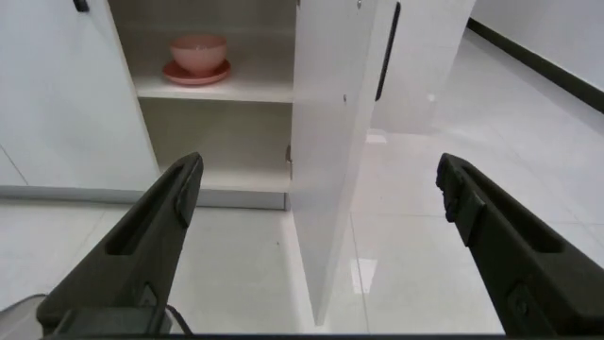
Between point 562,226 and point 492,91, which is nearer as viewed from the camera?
point 562,226

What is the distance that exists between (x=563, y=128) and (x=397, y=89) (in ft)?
2.870

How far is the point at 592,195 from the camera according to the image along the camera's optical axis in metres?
1.125

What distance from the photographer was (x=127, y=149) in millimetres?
785

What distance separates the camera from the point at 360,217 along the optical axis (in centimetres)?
97.1

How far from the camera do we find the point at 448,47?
1.178 meters

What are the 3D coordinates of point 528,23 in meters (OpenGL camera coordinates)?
(1.498, 0.988, -1.995)

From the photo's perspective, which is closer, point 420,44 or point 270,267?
point 270,267

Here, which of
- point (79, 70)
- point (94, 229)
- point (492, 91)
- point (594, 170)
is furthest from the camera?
point (492, 91)

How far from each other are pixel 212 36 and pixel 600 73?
1.962 m

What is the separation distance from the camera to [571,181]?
117.4 cm

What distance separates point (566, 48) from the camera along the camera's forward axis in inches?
69.08

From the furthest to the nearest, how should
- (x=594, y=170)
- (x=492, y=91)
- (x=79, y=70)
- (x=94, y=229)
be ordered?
(x=492, y=91) → (x=594, y=170) → (x=94, y=229) → (x=79, y=70)

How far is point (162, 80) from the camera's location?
746 millimetres

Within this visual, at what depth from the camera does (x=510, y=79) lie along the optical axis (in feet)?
5.930

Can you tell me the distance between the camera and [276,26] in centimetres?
106.4

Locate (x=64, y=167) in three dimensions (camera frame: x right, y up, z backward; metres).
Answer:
(-0.638, 0.015, -0.822)

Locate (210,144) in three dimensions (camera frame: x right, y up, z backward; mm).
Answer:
(-292, 90, -996)

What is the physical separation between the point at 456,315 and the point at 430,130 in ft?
2.733

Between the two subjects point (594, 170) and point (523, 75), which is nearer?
point (594, 170)

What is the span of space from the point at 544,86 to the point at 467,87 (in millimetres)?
495

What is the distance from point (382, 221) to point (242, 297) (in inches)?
18.76

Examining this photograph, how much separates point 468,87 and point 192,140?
4.963ft
